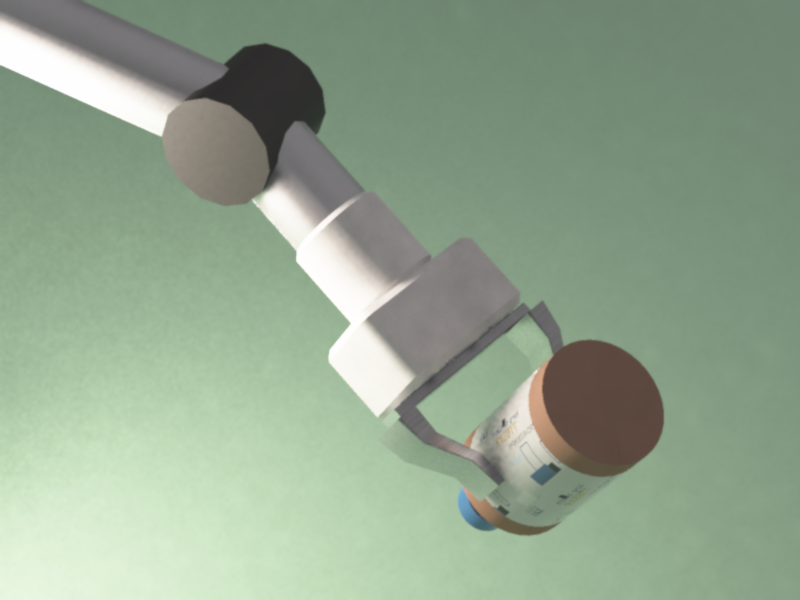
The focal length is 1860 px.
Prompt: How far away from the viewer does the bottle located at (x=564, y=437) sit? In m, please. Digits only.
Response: 0.88

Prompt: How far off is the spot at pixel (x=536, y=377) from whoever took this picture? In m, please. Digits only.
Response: 0.90

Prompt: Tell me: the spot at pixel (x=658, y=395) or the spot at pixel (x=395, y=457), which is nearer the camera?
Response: spot at pixel (x=658, y=395)

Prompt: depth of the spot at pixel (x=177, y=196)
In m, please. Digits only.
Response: 1.57

